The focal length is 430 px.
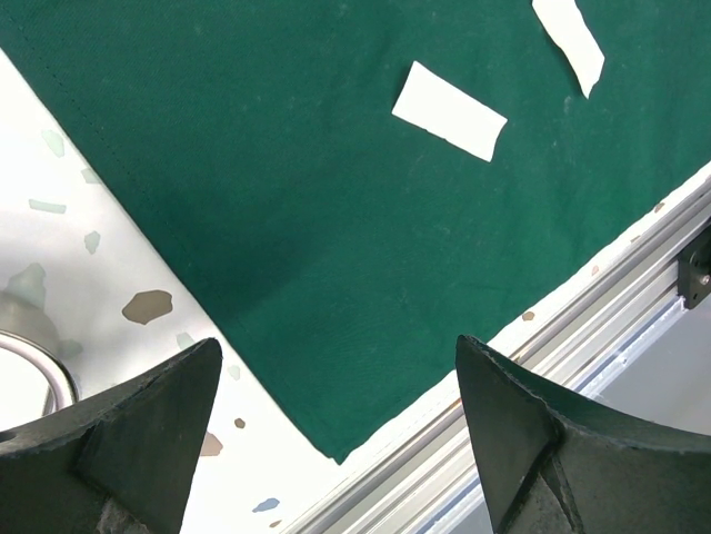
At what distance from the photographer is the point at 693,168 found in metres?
0.337

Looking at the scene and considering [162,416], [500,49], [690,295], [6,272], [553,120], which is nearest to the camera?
[162,416]

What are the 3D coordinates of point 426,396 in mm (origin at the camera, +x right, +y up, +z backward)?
(41, -81, -280)

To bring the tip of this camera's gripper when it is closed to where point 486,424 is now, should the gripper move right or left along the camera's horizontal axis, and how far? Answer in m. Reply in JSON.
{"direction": "right", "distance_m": 0.042}

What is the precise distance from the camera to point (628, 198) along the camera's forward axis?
30.8cm

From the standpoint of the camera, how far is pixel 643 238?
13.62 inches

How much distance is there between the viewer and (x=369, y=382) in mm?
247

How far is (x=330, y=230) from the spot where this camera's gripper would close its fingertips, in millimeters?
69

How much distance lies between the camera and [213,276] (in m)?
0.183

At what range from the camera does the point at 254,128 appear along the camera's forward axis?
17.1cm

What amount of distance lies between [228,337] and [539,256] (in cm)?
20.0

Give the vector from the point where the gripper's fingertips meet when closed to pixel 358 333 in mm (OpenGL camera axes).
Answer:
(6, -9, -83)

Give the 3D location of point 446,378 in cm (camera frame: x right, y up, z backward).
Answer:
(5.4, -7.0, -28.2)

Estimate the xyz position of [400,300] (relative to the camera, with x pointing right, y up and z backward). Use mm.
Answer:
(21, -16, -238)

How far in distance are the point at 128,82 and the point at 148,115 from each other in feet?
0.037

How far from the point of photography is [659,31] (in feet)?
0.868

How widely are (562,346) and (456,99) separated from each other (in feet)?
0.732

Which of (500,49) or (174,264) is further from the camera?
(500,49)

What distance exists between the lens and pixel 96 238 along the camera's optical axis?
0.159 m

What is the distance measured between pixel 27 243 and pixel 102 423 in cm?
10.5

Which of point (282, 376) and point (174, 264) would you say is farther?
point (282, 376)

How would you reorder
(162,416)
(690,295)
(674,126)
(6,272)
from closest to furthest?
(162,416) < (6,272) < (674,126) < (690,295)

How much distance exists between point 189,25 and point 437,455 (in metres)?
0.292

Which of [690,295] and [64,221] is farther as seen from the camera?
[690,295]

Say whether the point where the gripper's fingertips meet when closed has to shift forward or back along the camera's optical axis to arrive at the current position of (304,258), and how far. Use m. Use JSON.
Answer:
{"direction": "forward", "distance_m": 0.053}

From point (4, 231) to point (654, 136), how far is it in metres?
0.368

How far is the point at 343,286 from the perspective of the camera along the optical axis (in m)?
0.217
